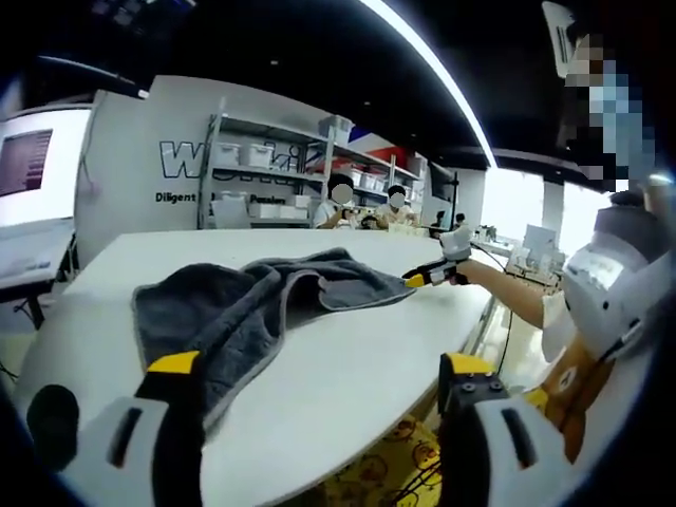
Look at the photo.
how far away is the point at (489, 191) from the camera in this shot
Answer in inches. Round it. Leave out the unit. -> 177
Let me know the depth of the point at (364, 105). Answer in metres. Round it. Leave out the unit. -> 3.37
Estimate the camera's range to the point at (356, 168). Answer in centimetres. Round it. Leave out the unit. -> 385
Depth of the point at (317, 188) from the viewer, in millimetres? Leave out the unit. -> 3321
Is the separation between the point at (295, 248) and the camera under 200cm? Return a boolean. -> true
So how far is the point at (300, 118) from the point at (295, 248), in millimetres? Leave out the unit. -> 2964
